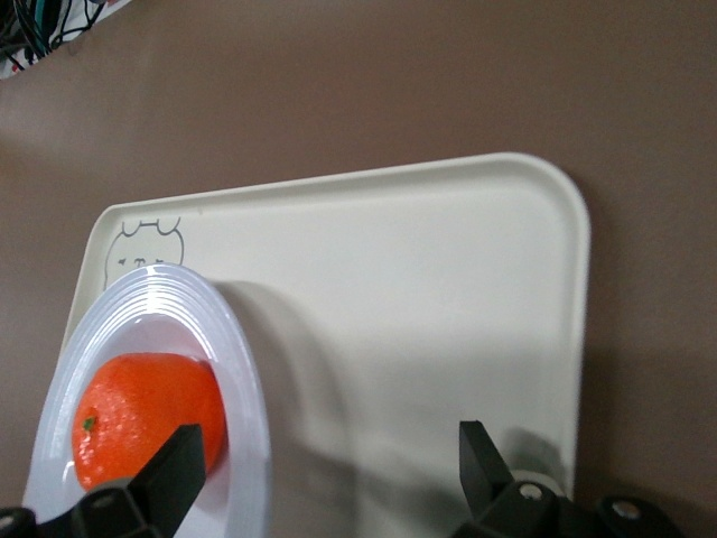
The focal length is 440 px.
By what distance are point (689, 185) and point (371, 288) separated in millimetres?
123

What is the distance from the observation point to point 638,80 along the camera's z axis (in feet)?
0.505

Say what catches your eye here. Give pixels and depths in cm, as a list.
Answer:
- tray (448, 280): 17.7 cm

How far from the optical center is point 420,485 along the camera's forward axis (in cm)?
16.7

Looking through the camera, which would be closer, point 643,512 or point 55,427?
point 643,512

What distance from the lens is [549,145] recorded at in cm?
16.8

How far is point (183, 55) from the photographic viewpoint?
14.56 inches

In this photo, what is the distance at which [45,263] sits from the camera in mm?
451

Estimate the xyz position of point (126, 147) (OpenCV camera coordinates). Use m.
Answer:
(-0.217, -0.114, 0.397)

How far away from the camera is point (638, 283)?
14.1 centimetres

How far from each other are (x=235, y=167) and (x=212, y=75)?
9.9 centimetres

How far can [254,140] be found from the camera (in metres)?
0.281

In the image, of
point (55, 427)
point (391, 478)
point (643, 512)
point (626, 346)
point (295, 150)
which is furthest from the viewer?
point (55, 427)

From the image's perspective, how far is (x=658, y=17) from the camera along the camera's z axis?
15.4 centimetres

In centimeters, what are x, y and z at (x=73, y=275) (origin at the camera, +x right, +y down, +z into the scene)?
(-27.0, 0.4, 40.3)

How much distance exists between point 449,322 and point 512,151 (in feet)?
0.243

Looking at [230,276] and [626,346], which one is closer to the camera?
[626,346]

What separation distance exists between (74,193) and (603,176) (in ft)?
1.594
